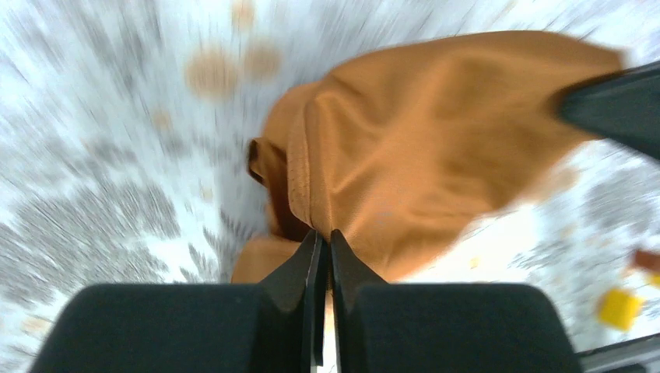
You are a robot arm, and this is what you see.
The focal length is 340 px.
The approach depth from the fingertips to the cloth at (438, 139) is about 66 mm.
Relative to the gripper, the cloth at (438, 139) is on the right.
